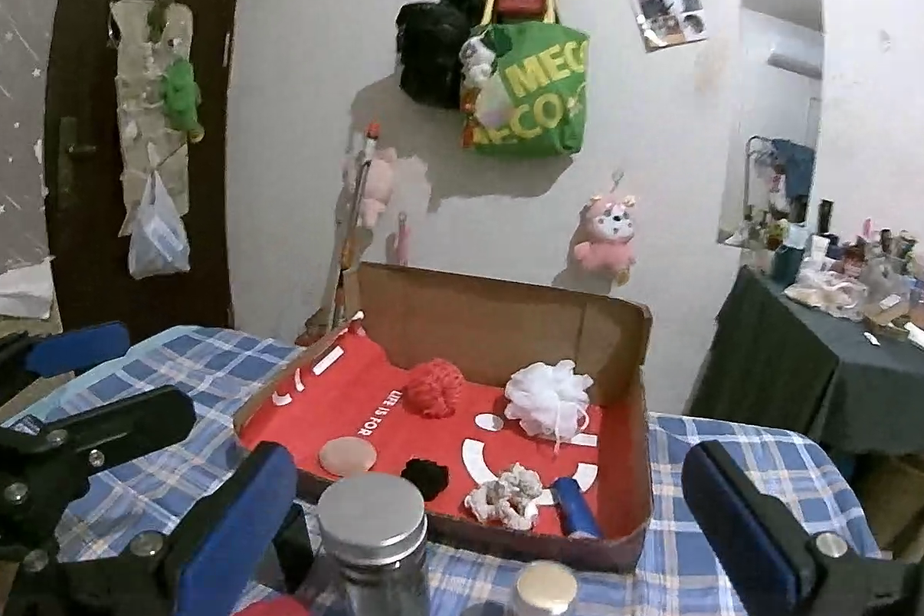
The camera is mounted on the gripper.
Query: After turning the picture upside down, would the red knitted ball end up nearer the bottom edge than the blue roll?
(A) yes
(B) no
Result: A
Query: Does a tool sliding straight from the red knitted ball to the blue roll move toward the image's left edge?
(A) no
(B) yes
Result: A
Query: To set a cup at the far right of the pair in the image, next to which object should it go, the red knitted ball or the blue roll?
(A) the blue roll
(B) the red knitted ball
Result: A
